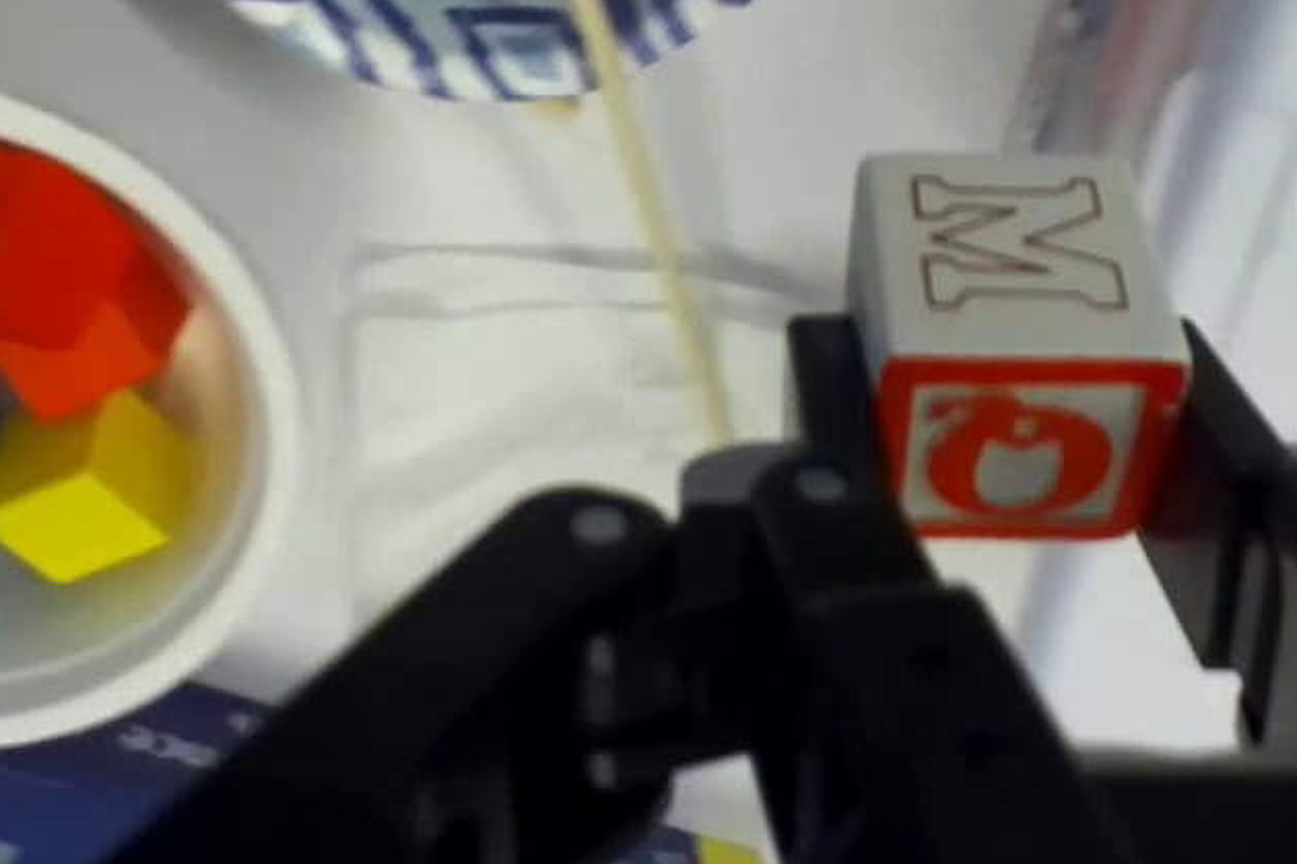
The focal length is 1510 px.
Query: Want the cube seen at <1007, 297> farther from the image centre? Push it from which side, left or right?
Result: Left.
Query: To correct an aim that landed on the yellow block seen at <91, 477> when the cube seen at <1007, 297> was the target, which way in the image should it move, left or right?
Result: Right.
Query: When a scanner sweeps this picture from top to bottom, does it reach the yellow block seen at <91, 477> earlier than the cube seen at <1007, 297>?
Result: No.
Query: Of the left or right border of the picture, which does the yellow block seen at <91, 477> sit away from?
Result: Right.
